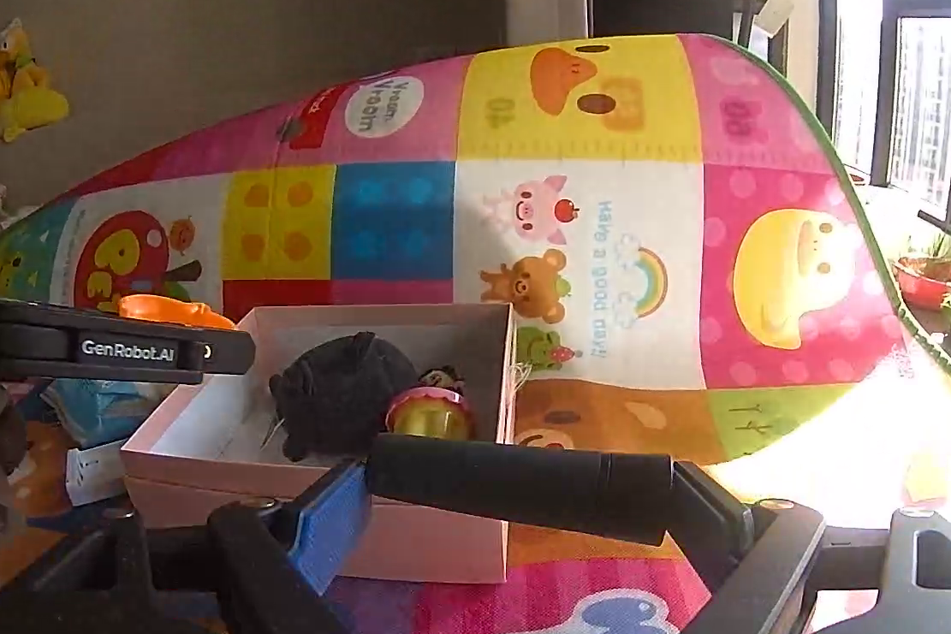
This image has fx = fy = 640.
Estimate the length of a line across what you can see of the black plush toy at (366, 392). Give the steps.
True size ≈ 9.1 cm
Edge pixels: (277, 412), (417, 382)
Size in the image = √((417 - 277)² + (412 - 382)²) = 143 px
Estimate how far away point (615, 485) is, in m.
0.122
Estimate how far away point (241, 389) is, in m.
0.429
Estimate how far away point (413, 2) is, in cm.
121.4
